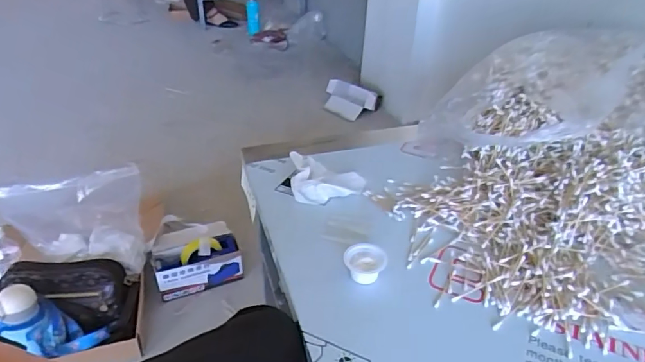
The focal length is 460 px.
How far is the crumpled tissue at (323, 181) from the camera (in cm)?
76.3
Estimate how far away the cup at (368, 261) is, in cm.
59.4
